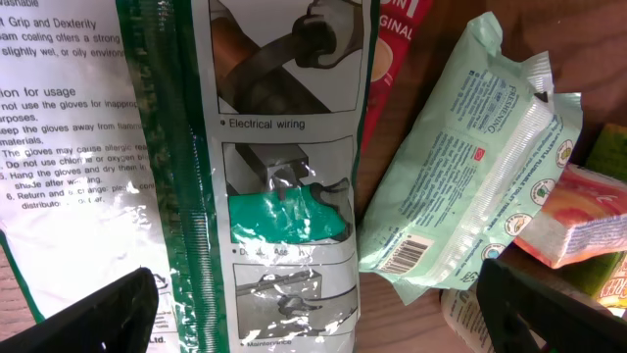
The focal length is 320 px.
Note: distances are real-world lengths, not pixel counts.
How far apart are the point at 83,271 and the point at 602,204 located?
0.220 metres

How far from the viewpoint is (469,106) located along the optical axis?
5.00 inches

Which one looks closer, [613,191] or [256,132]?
[256,132]

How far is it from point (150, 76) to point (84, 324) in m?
0.066

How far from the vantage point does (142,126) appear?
0.328ft

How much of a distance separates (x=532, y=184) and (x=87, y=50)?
6.97 inches

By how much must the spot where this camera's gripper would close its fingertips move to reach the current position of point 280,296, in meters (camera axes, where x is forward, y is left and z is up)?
(0.030, 0.012, -0.013)

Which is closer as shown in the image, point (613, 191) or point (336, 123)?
point (336, 123)

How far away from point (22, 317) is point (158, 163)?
0.295 ft

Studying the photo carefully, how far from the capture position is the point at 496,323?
0.086 m

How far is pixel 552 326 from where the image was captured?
6.7 centimetres

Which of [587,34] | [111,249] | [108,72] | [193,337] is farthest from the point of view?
[587,34]

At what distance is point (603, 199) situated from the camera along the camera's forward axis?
14.7 cm

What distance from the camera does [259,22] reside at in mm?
89

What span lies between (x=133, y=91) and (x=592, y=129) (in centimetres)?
24.6

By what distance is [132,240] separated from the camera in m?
0.114

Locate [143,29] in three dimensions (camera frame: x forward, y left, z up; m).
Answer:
(0.089, 0.047, 0.041)

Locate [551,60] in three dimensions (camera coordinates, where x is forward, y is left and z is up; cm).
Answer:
(16.2, -12.4, 5.9)

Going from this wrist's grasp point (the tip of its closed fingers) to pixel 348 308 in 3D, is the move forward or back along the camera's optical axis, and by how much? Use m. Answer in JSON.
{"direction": "forward", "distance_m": 0.037}

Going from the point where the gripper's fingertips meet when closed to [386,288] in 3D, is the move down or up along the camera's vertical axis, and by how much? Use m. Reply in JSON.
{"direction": "down", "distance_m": 0.033}

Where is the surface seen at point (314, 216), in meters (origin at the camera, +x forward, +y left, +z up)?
(0.112, -0.002, -0.014)

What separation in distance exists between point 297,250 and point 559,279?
0.518ft

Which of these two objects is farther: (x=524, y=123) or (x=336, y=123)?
(x=524, y=123)

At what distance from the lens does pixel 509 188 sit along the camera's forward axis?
14.3cm

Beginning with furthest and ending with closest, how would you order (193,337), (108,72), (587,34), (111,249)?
(587,34) → (193,337) → (111,249) → (108,72)

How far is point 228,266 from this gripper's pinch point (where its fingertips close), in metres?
0.039

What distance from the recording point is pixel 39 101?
9.3 centimetres
